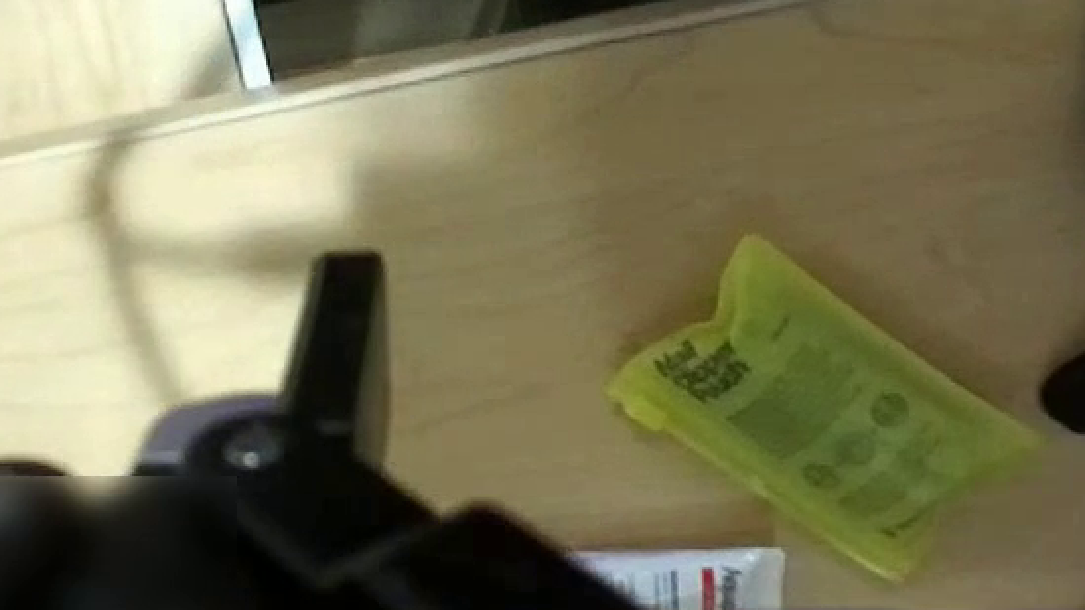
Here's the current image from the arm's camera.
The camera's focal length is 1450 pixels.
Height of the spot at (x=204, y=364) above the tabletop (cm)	0.0
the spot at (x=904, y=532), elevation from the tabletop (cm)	1.6
